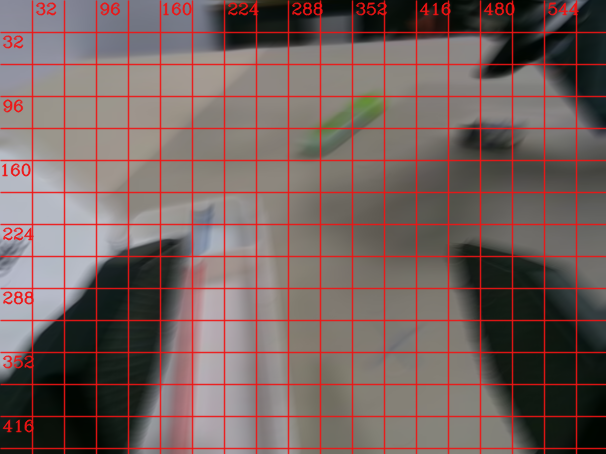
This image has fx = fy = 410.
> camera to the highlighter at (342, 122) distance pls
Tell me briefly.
From where the picture was taken, the highlighter at (342, 122) is about 366 millimetres away.
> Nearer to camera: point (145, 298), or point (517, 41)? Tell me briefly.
Of point (145, 298) and point (517, 41), nearest the camera position is point (145, 298).
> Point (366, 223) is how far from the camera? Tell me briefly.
The camera is separated from point (366, 223) by 254 millimetres.
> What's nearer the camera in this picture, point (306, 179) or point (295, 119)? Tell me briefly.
Looking at point (306, 179) and point (295, 119), what sits nearer the lens is point (306, 179).
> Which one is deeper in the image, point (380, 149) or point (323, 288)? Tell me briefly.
Between point (380, 149) and point (323, 288), the one that lies farther from the camera is point (380, 149).
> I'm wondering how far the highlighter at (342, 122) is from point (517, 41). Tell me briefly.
The highlighter at (342, 122) lies at a distance from point (517, 41) of about 155 millimetres.
